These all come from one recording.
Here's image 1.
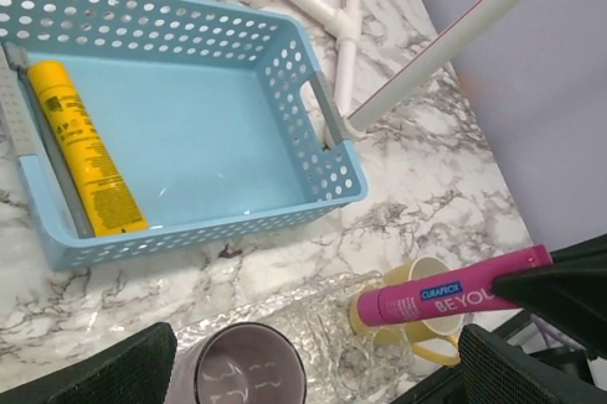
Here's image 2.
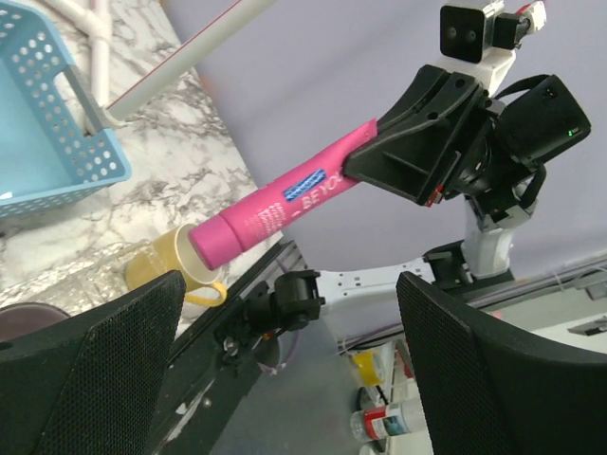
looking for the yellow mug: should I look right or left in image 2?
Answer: Left
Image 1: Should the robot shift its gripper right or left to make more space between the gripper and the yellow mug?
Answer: Left
